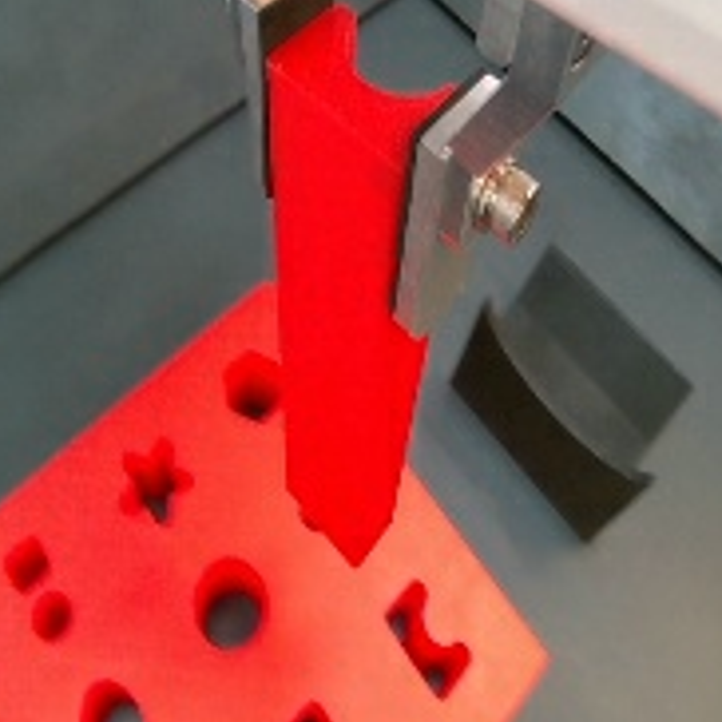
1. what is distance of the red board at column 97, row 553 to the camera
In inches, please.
11.9 in
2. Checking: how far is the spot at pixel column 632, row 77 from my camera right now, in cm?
52.1 cm
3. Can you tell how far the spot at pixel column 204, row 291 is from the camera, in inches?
17.1 in
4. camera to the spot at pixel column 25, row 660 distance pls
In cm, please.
27.8 cm
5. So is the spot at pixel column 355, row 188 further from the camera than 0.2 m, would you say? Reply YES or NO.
NO
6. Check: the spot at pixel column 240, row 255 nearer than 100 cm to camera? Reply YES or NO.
YES
